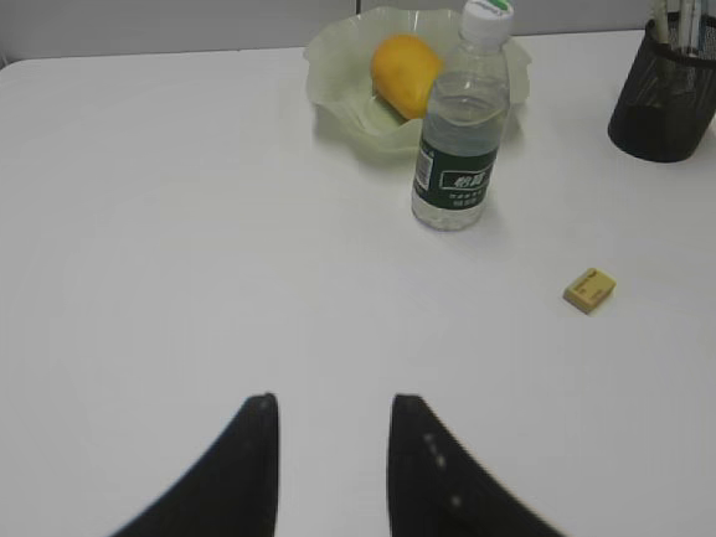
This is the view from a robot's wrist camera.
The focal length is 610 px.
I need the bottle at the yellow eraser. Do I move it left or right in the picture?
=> right
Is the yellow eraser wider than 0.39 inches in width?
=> yes
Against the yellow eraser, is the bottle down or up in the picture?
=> up
